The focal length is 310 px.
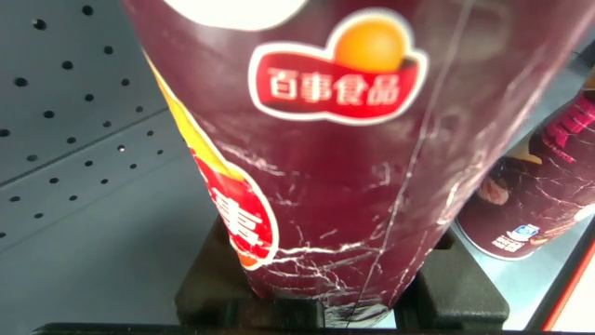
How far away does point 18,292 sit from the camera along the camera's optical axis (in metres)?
0.202

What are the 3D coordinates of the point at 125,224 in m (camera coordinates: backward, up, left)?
(-0.237, -0.040, 0.134)

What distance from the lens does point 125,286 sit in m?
0.210

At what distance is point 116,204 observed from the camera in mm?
245

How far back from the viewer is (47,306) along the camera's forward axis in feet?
0.654

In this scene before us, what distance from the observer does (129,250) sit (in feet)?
0.738

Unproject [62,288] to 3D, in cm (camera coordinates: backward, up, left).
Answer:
(-20.6, -7.9, 16.0)

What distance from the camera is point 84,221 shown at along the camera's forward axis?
0.765 ft

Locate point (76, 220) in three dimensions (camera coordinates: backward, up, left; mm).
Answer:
(-233, -36, 170)

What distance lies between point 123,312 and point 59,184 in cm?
9.9

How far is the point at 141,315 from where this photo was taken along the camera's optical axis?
0.653 feet

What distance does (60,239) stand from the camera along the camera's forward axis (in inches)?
8.83

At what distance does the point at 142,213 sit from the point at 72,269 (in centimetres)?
5.8

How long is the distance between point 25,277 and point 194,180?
13.1 centimetres

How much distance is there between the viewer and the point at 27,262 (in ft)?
0.699
